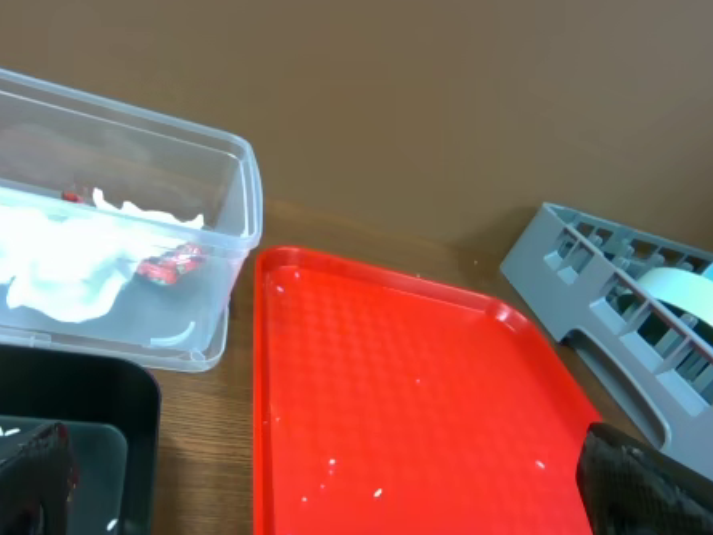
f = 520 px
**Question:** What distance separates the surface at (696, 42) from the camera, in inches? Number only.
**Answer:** 23.8

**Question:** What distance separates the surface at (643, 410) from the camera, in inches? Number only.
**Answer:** 18.9

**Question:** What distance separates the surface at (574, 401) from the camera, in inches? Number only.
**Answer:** 18.4

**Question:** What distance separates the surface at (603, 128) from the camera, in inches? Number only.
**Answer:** 25.4

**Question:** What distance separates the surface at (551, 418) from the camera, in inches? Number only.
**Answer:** 17.5

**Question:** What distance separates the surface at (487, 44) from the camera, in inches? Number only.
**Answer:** 22.2

